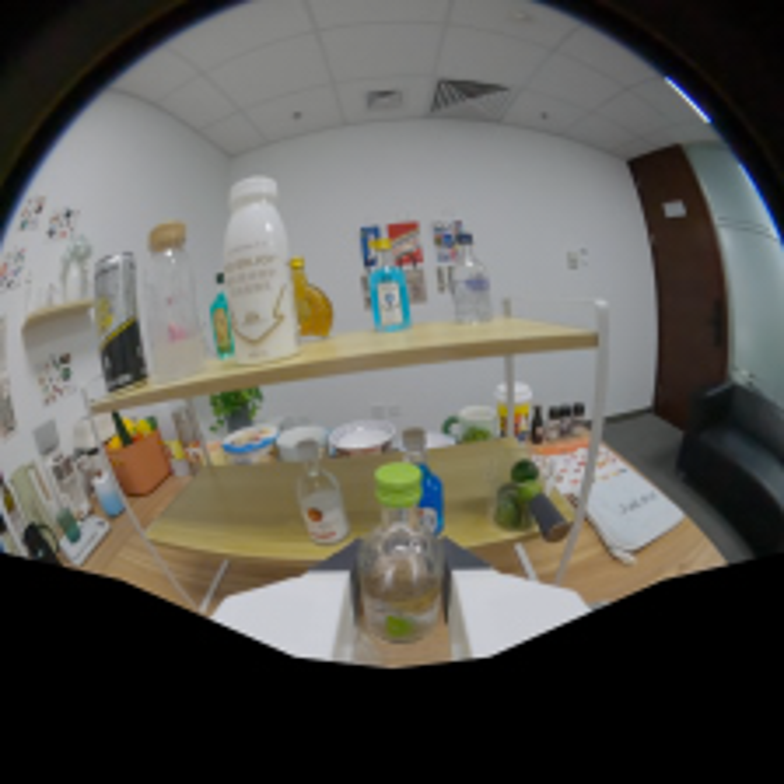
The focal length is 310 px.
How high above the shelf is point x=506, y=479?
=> 0.051 metres
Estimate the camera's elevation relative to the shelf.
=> 0.198 metres
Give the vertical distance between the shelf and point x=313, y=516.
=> 0.040 metres
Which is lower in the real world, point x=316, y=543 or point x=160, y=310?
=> point x=316, y=543
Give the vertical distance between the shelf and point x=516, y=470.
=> 0.054 metres
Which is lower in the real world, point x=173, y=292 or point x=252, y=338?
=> point x=252, y=338
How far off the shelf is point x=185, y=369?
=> 0.177 metres
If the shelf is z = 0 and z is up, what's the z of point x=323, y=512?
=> 0.042 metres
